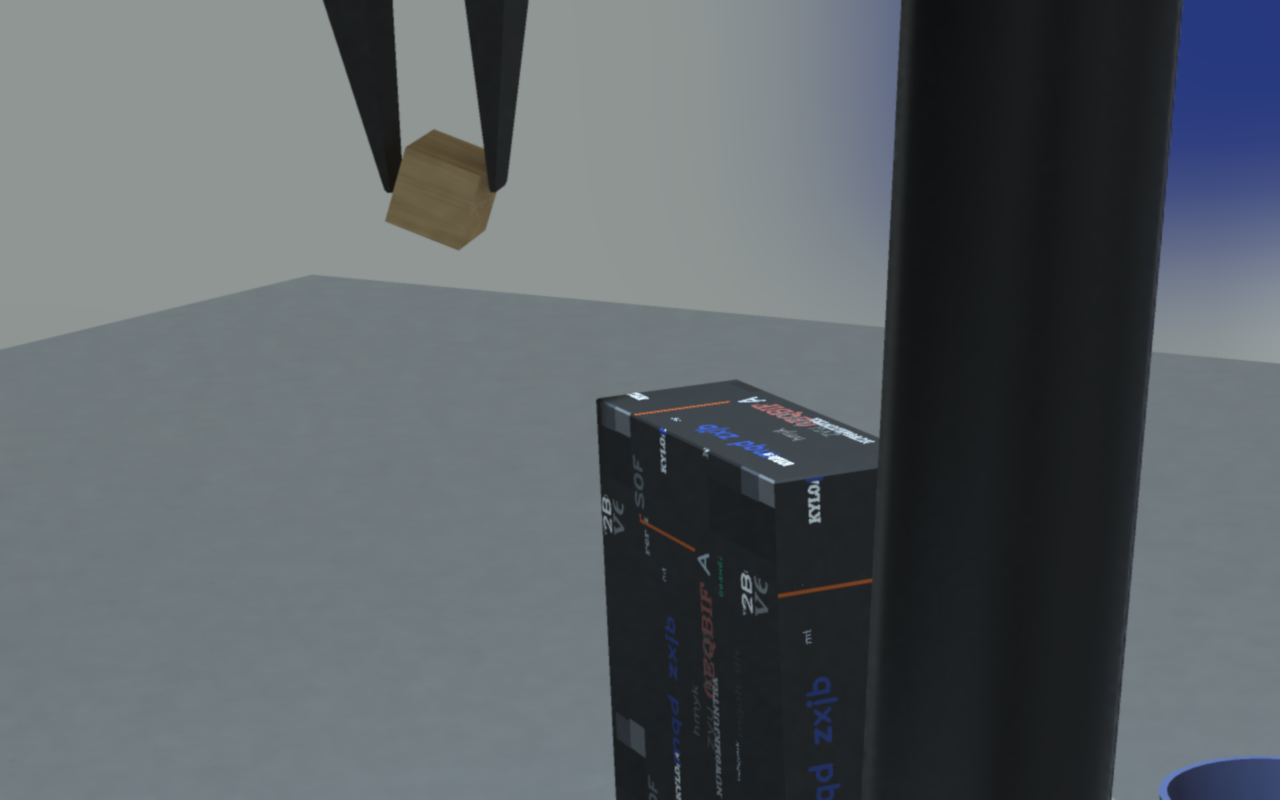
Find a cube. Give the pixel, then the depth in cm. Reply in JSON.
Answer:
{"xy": [442, 190], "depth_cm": 111.7}

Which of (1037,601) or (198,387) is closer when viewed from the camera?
(1037,601)

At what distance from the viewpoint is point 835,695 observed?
1071 millimetres

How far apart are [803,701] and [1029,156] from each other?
0.523m

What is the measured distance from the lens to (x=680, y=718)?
1155 millimetres

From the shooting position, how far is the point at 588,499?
500.6cm

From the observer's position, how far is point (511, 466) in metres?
5.267

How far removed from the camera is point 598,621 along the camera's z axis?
4.295 meters

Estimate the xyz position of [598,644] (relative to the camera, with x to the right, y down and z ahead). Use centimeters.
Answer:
(-5.9, 34.9, 418.3)

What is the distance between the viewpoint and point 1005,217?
0.574 metres

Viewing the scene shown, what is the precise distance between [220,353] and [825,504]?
17.913 feet

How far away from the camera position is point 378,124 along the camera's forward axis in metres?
1.122

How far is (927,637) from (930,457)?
0.135 ft

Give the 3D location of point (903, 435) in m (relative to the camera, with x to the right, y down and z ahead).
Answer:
(0.055, 0.007, 0.607)

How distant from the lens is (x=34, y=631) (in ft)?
14.359

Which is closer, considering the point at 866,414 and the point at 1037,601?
the point at 1037,601

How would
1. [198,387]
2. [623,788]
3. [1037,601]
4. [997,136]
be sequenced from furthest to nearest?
[198,387] > [623,788] > [1037,601] > [997,136]

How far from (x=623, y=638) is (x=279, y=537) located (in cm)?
369.9
